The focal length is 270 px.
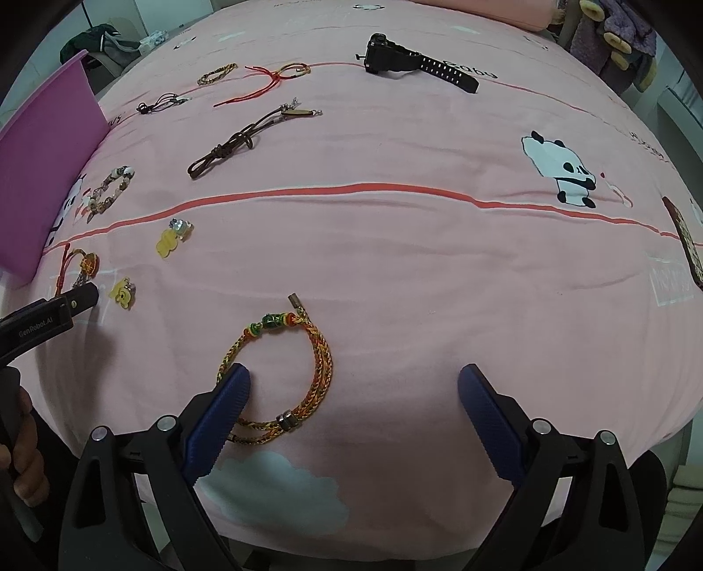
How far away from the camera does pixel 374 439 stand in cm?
10.8

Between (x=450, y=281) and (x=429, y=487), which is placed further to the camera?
(x=450, y=281)

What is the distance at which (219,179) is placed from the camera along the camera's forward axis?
160mm

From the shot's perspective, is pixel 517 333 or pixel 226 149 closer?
pixel 517 333

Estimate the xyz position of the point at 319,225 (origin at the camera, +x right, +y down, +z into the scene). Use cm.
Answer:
(-1.8, -4.0, 14.1)

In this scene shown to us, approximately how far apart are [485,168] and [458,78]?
16.9cm

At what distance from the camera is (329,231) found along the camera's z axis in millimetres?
139

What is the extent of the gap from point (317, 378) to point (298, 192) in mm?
106

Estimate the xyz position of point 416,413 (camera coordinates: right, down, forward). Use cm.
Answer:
(2.8, 5.0, 11.1)

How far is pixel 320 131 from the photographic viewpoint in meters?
0.173

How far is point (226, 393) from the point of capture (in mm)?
90

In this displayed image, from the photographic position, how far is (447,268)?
0.132 m

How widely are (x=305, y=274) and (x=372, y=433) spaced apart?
81 mm

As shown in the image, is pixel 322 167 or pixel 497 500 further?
pixel 322 167

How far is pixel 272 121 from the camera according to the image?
0.585 feet

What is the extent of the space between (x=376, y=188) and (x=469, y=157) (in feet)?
0.274

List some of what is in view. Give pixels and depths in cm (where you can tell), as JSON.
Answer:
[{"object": "braided bracelet", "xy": [281, 378]}, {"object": "pink panda-print bedsheet", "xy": [418, 264], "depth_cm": 13.3}]

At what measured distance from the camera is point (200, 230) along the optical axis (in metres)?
0.145
